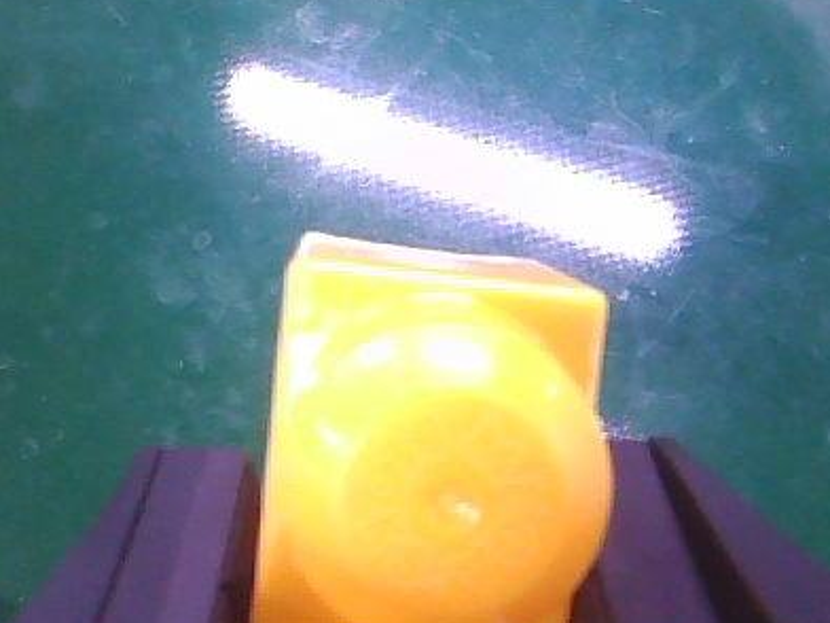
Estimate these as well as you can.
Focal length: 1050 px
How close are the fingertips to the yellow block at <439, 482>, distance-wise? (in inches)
approx. 1.4 in
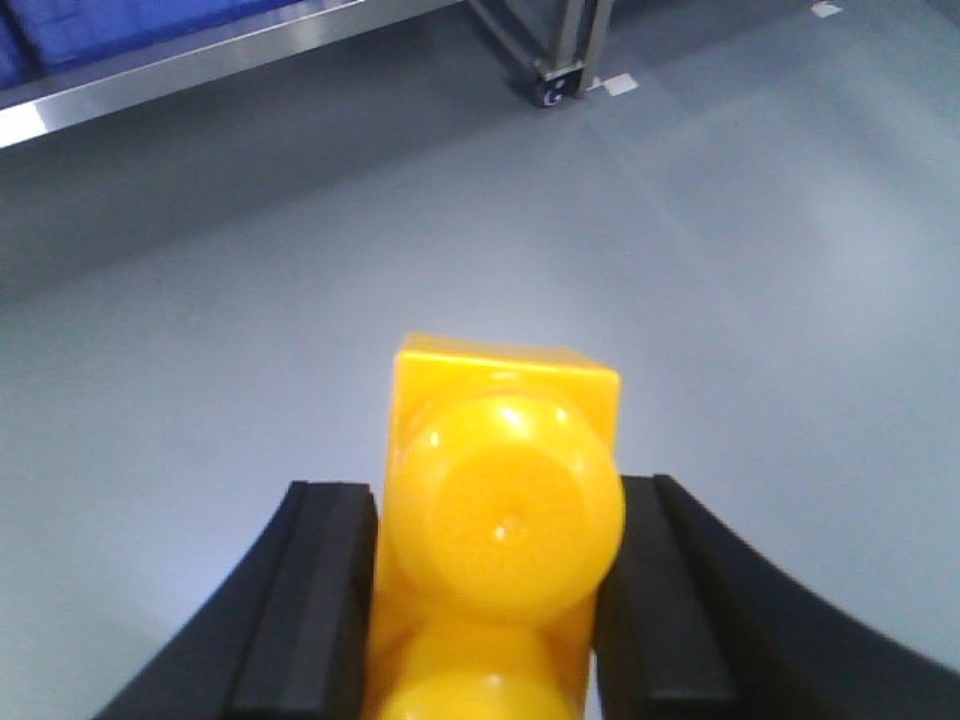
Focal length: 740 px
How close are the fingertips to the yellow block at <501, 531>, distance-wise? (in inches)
approx. 1.2 in
